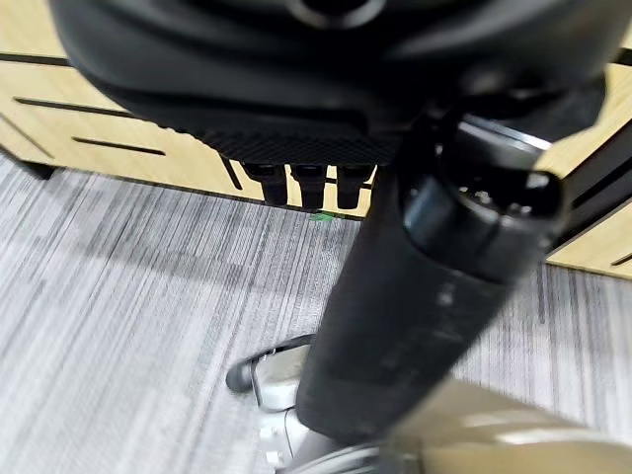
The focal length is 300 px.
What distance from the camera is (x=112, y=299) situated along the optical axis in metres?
0.682

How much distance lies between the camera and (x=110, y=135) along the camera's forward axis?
601mm

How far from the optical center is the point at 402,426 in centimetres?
15.1

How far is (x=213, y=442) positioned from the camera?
572mm

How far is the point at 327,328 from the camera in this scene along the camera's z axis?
0.102 metres

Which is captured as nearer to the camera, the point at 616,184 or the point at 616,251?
the point at 616,184

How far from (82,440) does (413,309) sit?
797 mm

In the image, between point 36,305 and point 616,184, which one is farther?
point 36,305

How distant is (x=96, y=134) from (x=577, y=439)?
822 mm

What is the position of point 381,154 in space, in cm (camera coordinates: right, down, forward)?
(1.2, -2.3, 7.3)

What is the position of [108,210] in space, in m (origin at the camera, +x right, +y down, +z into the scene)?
(-0.585, -0.099, 0.779)

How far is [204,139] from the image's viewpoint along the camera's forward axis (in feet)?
0.234

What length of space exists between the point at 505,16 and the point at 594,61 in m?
0.018

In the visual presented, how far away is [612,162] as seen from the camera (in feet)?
1.294

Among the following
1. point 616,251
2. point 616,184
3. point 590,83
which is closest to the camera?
point 590,83

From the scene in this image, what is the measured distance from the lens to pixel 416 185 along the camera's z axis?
0.195 ft

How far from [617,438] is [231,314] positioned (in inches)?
32.84

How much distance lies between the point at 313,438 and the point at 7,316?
34.50 inches

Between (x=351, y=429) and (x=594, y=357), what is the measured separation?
76.7cm

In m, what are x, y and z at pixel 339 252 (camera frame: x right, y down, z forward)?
(0.018, 0.009, 0.723)

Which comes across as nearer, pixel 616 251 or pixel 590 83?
pixel 590 83

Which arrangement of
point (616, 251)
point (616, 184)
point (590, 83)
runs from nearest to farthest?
point (590, 83), point (616, 184), point (616, 251)

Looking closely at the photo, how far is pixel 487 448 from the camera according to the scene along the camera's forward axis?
0.135 meters
